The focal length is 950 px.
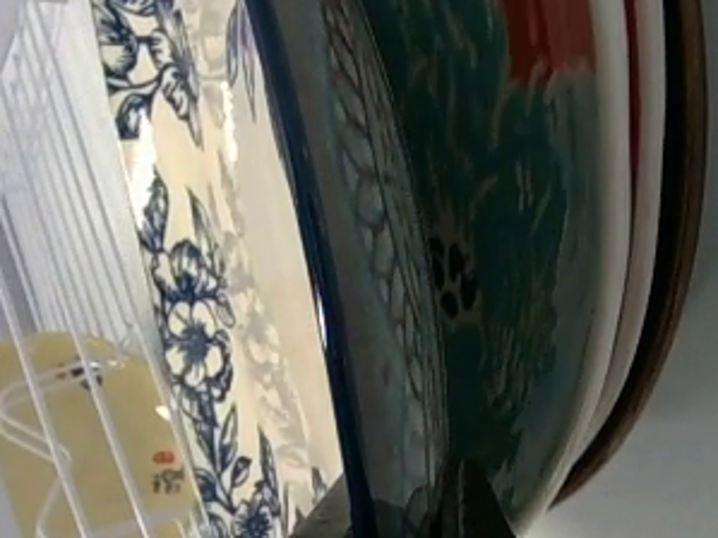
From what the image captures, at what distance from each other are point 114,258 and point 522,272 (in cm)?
47.8

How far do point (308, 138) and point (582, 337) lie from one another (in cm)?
6.6

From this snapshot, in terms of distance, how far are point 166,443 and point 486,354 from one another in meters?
0.394

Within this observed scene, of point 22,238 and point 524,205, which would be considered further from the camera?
point 22,238

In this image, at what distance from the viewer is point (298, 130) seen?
0.101 meters

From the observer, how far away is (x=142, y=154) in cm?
26.8

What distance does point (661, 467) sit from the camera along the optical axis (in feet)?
0.686

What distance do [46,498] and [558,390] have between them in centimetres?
40.8

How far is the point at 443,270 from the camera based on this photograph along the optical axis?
5.66 inches

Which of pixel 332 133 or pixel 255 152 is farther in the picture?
pixel 255 152

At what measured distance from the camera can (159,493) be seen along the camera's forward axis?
1.647 feet

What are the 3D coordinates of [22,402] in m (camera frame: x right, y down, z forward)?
(-0.173, 0.070, 0.502)

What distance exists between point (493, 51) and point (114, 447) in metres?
0.415

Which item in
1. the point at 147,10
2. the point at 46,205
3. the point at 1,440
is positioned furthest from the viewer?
the point at 46,205

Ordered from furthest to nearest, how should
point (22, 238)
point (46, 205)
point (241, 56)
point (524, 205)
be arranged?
point (22, 238) → point (46, 205) → point (241, 56) → point (524, 205)

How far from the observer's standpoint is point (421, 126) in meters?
0.142

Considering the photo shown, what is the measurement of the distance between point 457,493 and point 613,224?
50 mm

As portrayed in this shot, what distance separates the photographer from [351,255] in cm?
10.5

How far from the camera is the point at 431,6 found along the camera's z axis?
13.8 cm

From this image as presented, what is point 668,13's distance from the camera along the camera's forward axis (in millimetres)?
151

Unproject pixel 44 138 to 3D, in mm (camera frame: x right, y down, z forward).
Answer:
(-215, -89, 684)

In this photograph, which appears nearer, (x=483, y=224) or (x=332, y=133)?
(x=332, y=133)

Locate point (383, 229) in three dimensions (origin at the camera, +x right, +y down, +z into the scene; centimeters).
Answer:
(0.3, -0.4, 11.1)
